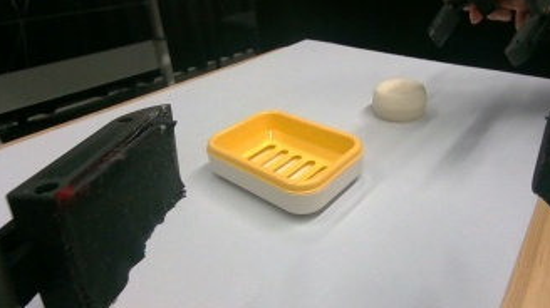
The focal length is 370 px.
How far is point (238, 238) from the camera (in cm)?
27.7
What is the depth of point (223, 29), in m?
2.333
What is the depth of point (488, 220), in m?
0.287
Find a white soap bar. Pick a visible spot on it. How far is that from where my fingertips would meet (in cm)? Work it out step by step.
Where the fingertips would meet: at (353, 131), depth ≈ 11.4 cm
White soap bar: at (399, 94), depth ≈ 43.2 cm
Forward = object depth − fingertip depth = 43.2 − 11.4 = 31.8 cm
Right of the fingertips ≈ 8.3 cm
Down from the fingertips ≈ -2.3 cm
Distance = √(forward² + right² + down²) = √(31.8² + 8.3² + (-2.3)²) = 32.9 cm
